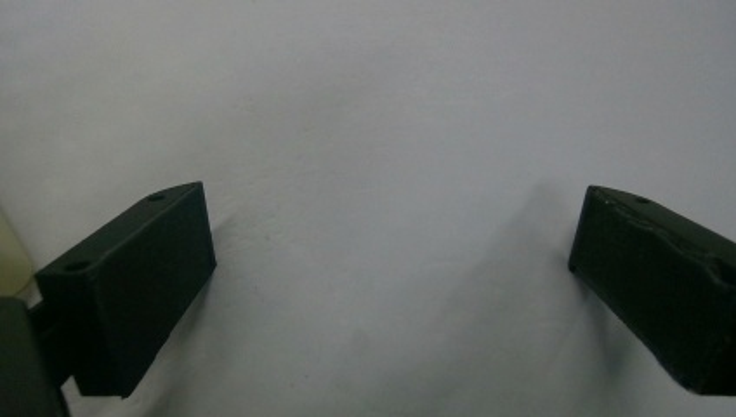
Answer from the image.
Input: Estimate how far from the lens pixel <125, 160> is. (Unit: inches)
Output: It's 4.3 in away.
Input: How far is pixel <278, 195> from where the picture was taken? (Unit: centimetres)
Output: Pixel <278, 195> sits about 10.5 cm away.
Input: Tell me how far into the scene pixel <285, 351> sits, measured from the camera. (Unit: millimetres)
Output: The depth is 89 mm.
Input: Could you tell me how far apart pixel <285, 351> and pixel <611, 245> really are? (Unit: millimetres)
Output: It comes to 74 mm.
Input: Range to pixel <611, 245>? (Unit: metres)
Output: The depth is 0.075 m.
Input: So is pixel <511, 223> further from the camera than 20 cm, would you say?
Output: no
